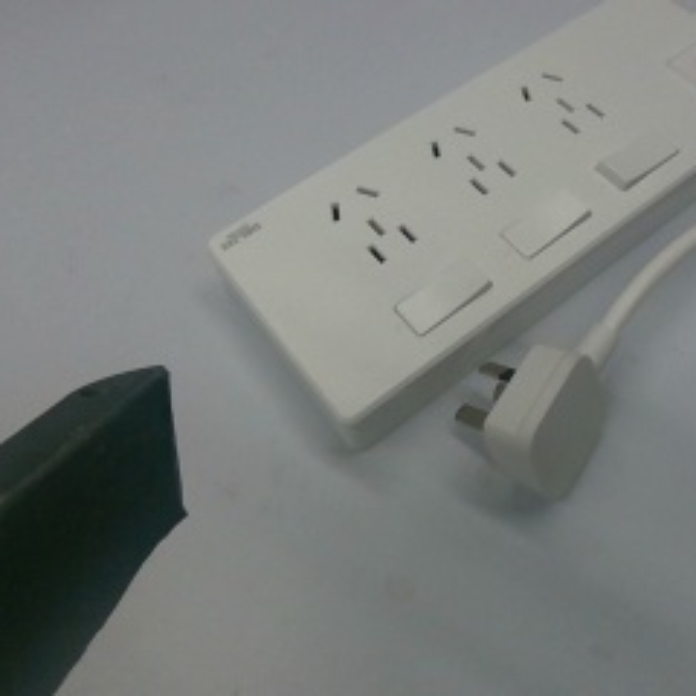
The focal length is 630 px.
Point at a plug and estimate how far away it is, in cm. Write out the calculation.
Pixel: (540, 427)
Endpoints: (503, 471), (570, 352)
Apparent span = sqrt((570 - 503)**2 + (471 - 352)**2) = 137 px
Actual span ~ 3.8 cm
Distance from the camera = focal length * actual span / apparent span = 630 * 3.8 / 137 = 17.5 cm
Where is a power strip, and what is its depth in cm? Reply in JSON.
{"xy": [395, 268], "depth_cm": 20.3}
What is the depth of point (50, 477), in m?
0.066
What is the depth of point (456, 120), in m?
0.232
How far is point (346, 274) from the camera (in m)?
0.203
